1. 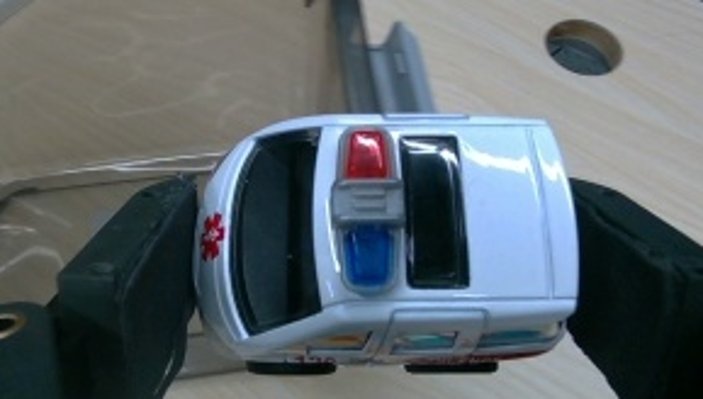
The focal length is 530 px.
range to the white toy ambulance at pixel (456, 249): 8 cm
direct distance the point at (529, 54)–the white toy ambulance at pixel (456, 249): 31 cm
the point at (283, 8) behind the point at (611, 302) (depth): 15 cm
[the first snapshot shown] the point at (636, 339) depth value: 8 cm
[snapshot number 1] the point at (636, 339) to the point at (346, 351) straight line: 4 cm
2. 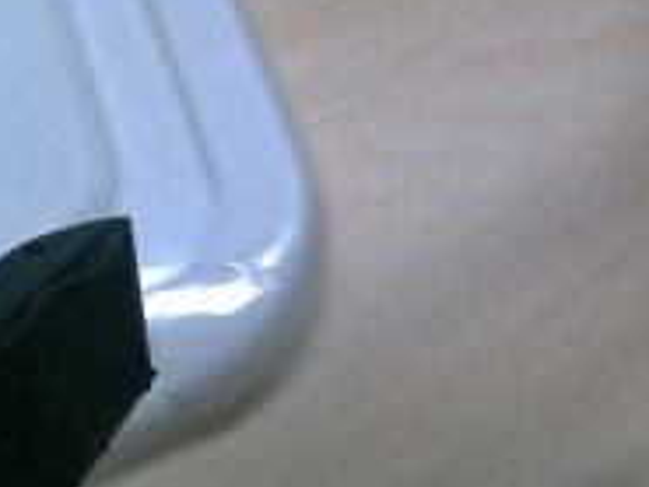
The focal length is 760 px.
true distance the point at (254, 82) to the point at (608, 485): 11 cm
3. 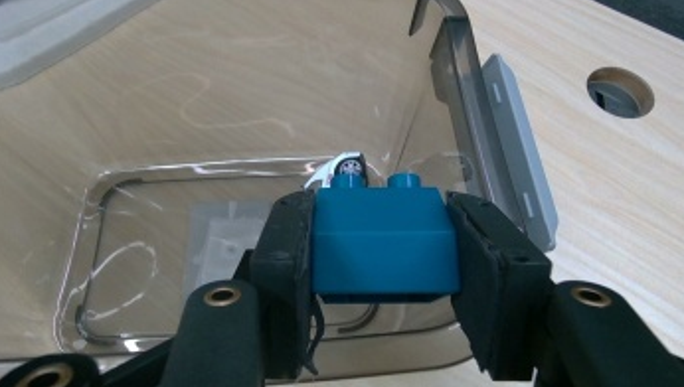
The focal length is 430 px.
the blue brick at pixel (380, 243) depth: 9 cm
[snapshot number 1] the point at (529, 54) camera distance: 35 cm
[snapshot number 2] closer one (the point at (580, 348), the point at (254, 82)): the point at (580, 348)
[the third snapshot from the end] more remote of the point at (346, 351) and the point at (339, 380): the point at (339, 380)
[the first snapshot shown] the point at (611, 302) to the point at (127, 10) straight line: 22 cm
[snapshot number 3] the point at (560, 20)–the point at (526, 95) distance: 9 cm
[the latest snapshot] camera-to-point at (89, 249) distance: 26 cm
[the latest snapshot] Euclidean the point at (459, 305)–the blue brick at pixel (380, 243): 2 cm
